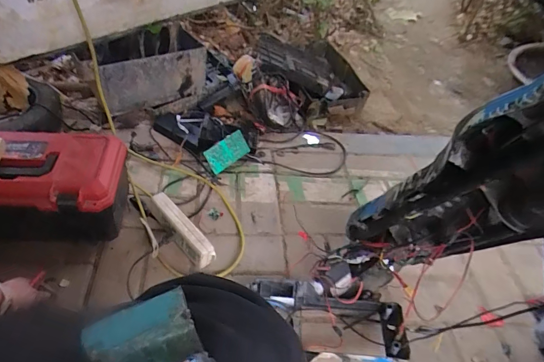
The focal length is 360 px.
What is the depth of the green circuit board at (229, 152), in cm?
95.2
